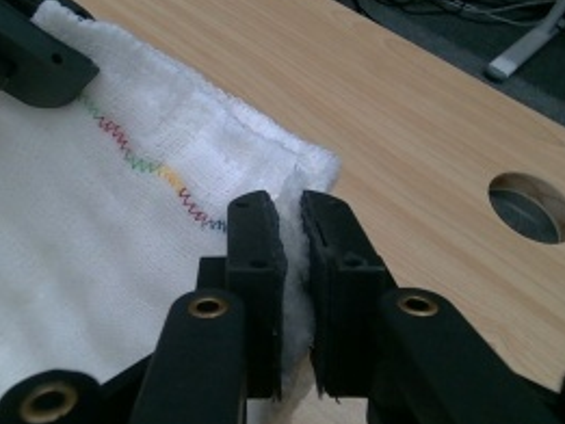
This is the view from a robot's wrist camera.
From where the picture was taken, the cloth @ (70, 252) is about 141 millimetres away.
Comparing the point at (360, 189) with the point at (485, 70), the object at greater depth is the point at (485, 70).
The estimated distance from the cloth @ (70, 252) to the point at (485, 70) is 1617 millimetres.
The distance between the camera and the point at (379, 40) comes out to 349 millimetres.
